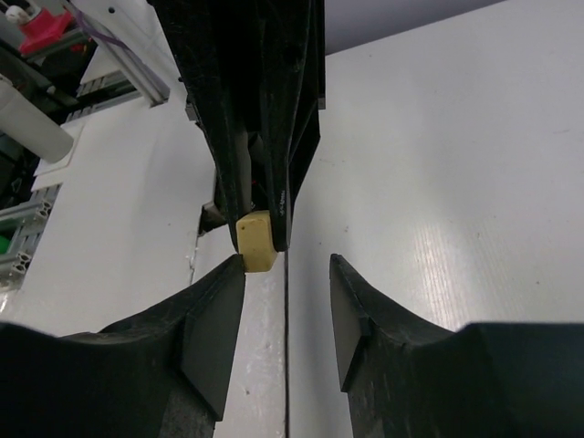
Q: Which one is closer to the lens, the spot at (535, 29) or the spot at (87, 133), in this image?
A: The spot at (535, 29).
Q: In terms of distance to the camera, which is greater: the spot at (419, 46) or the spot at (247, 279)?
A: The spot at (419, 46).
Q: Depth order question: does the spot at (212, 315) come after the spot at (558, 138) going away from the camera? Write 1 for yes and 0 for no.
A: 0
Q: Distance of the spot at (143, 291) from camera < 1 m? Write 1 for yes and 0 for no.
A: 1
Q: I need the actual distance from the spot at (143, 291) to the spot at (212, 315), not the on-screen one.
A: 0.506 m.
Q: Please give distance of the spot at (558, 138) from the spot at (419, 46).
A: 0.289 m.
